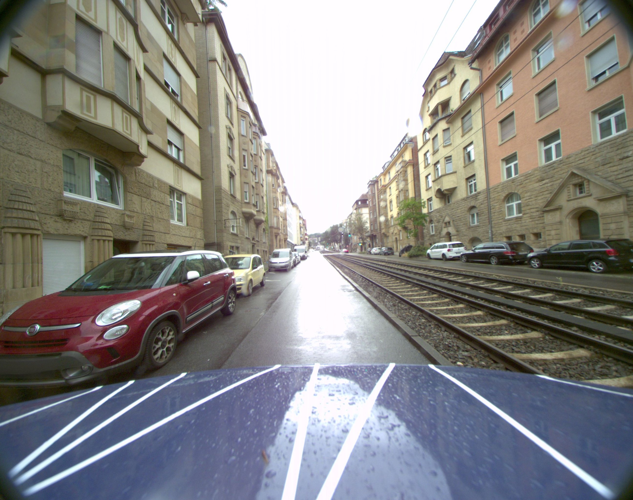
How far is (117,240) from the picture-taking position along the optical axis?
764 cm

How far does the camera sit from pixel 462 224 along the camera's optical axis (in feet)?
80.9

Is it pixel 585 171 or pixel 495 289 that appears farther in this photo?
pixel 585 171

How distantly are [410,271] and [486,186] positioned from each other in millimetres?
13640

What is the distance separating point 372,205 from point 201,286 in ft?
192

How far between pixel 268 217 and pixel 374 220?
3517 cm

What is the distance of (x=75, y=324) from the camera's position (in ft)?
8.19

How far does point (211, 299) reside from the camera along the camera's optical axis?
4661mm

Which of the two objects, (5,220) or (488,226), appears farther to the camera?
(488,226)

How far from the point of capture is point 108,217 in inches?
289

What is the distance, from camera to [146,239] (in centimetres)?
879

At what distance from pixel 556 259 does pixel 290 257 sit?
1579cm

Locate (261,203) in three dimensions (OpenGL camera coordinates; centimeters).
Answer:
(-642, 553, -2521)

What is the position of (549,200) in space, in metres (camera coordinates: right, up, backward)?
(15.60, 3.49, -14.94)

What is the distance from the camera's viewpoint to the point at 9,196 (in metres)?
4.98

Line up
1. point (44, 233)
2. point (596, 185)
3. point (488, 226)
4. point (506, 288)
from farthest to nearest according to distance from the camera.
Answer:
point (488, 226) → point (596, 185) → point (506, 288) → point (44, 233)

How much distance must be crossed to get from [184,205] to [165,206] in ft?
5.46

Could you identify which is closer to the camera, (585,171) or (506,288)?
(506,288)

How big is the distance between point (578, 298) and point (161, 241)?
14.4 meters

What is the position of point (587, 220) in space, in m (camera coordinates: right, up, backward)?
(16.65, 1.99, -13.71)

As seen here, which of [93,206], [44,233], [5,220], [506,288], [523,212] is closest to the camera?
[5,220]

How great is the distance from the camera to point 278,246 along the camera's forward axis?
39.2m

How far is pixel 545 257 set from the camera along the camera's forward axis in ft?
37.1
